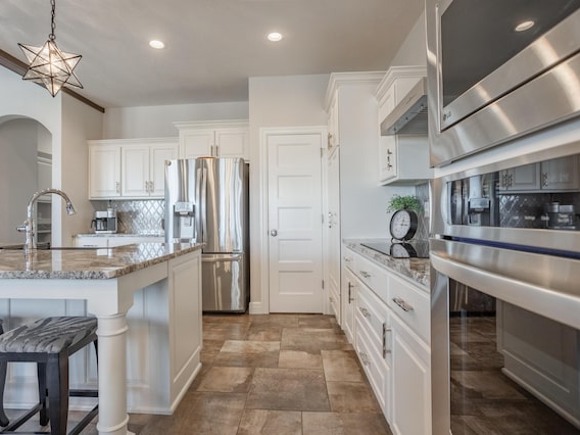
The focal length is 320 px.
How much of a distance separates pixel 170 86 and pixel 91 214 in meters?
2.20

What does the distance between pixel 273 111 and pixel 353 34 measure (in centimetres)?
123

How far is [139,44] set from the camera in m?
3.05

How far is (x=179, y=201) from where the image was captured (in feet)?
12.3

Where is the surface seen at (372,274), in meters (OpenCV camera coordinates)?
(0.47, 0.32, 1.84)

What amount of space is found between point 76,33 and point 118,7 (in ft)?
2.17

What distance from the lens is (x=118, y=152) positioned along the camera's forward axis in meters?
4.44

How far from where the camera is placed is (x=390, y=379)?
1.49 meters

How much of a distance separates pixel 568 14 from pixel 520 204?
280 mm

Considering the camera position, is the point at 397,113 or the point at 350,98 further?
the point at 350,98

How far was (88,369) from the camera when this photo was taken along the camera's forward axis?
1753 mm

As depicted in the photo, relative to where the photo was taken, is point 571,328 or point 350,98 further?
point 350,98

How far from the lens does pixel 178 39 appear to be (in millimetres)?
2984

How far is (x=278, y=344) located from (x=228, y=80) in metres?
3.09

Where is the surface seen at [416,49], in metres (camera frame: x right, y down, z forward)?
(1.11, -1.49, 2.85)

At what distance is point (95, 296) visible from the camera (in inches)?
49.1

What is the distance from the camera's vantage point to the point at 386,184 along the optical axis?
2859mm

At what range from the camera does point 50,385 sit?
1.20 m

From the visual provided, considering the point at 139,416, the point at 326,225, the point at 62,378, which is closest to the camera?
the point at 62,378

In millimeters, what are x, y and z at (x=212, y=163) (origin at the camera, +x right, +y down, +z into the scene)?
(-909, -629, 3693)

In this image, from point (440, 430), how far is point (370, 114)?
8.56 feet

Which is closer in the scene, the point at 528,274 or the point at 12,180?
the point at 528,274

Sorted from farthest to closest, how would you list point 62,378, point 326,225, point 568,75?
point 326,225 → point 62,378 → point 568,75
